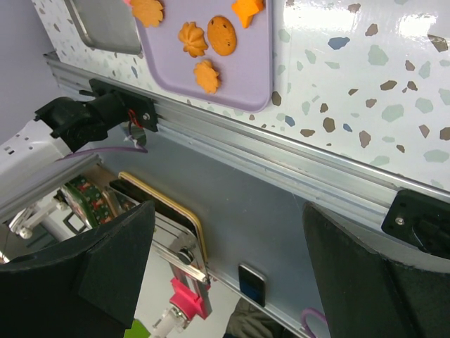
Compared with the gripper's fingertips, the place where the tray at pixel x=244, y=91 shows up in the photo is higher.
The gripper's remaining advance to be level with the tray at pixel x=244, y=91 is 22.8cm.
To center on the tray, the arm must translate right.
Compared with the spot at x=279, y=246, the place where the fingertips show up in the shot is higher.
